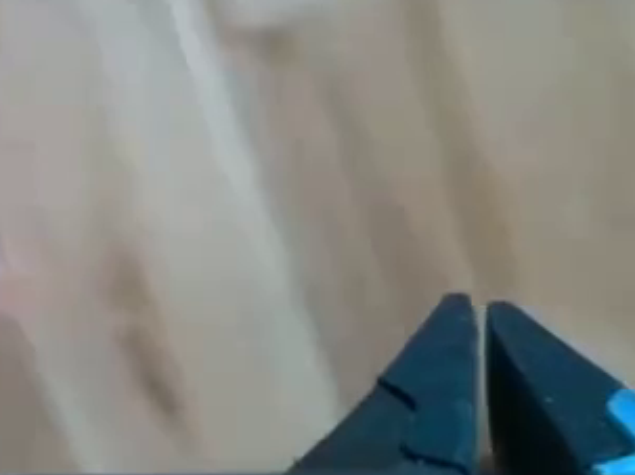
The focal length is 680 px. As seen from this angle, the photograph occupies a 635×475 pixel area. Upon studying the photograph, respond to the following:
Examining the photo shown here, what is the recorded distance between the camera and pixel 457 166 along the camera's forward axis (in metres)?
0.142

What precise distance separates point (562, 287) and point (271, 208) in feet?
0.229

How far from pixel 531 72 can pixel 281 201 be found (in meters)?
0.065

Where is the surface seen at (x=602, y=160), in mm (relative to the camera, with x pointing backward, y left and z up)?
(-128, -57, 15)

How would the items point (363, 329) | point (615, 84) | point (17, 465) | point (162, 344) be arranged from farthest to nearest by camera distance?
point (17, 465) > point (162, 344) > point (363, 329) > point (615, 84)

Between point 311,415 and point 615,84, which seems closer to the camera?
point 615,84

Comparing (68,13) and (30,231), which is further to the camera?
(30,231)

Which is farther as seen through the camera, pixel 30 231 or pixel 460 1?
pixel 30 231

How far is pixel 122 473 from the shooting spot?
0.671 feet

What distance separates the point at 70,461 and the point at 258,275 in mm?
91

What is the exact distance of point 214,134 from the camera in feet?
0.546

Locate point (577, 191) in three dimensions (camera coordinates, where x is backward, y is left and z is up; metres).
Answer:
(-0.131, -0.053, 0.009)

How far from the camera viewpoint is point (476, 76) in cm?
13.6

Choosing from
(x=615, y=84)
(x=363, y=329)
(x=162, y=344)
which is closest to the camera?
(x=615, y=84)

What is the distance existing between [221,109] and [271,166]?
0.060 feet

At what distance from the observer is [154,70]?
17.0cm

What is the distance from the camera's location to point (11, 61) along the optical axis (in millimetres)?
189

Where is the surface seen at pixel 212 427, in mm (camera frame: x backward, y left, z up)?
(-186, 27, -50)

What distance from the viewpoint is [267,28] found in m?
0.155

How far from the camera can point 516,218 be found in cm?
13.8

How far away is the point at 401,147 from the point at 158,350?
88 mm

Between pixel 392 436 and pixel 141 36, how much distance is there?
135mm

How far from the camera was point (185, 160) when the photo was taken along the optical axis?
0.172 metres
